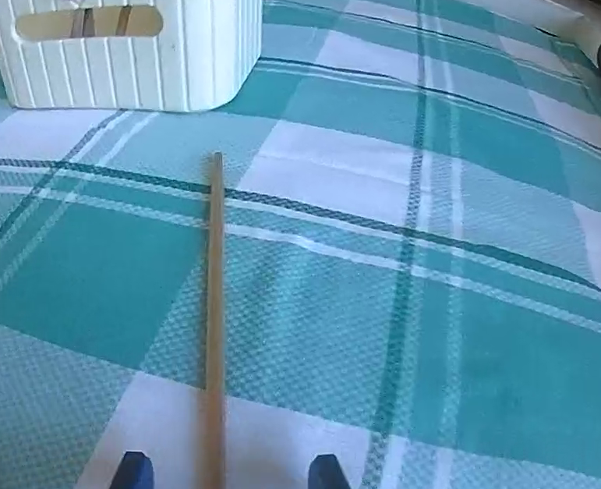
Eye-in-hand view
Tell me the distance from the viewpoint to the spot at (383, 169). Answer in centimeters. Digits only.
24.4
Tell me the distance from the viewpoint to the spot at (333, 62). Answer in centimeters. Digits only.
34.8
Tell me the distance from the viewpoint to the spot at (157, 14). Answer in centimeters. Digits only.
22.8
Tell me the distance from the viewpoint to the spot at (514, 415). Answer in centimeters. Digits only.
14.7
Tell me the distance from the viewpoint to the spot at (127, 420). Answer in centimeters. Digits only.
13.1
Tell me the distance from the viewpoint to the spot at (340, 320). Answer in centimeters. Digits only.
16.9
